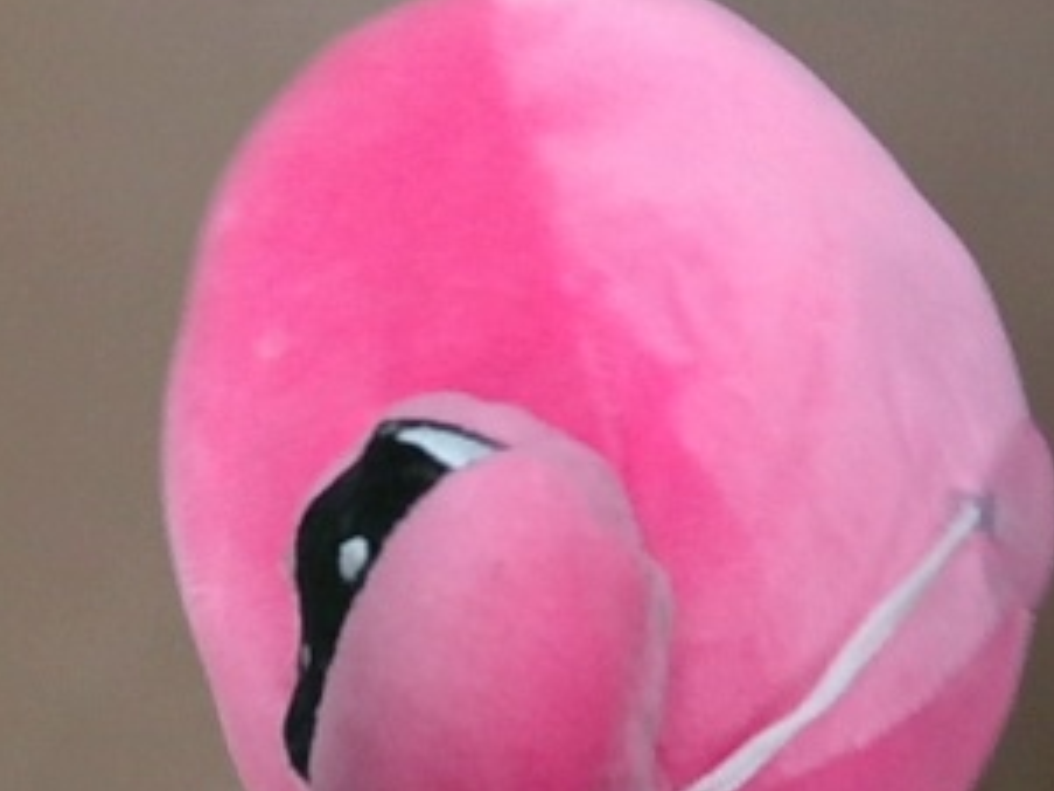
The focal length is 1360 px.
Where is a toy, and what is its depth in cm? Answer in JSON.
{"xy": [614, 481], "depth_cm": 18.9}
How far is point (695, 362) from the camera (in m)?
0.206
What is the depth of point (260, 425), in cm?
21.7
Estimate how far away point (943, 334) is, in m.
0.226
